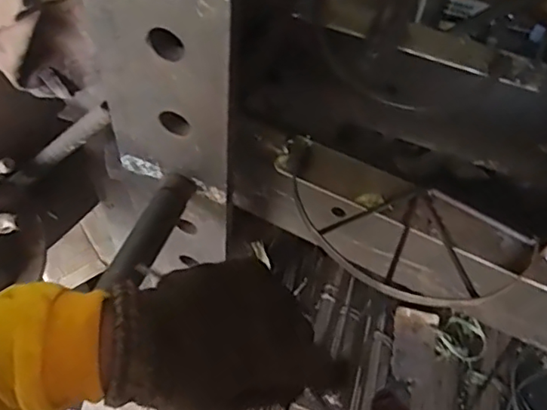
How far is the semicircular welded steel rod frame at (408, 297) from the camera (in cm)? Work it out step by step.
Edge pixels: (287, 153), (531, 269)
True size ≈ 24.1 cm
Apparent size = √((531 − 287)² + (269 − 153)²) = 270 px
Focal length ≈ 570 px
Depth = focal length × true size ÷ apparent size = 570 × 24.1 ÷ 270 = 50.9 cm
